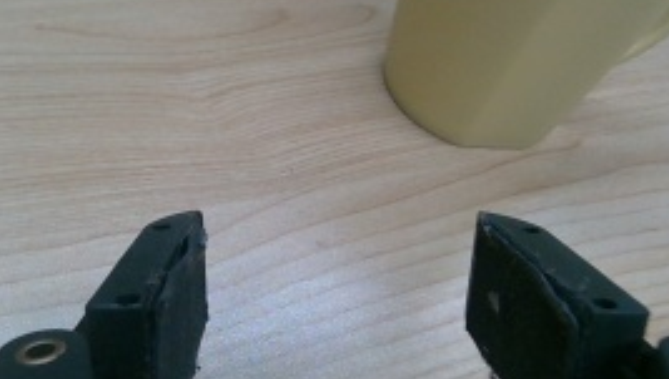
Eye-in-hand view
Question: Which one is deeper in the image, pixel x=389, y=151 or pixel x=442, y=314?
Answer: pixel x=389, y=151

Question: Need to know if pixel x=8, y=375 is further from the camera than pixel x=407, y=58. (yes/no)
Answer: no

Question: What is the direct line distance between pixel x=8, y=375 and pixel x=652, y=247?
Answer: 8.0 inches

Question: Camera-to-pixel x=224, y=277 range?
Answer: 5.9 inches

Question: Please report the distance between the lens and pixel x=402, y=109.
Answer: 8.3 inches

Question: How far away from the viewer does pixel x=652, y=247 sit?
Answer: 7.7 inches

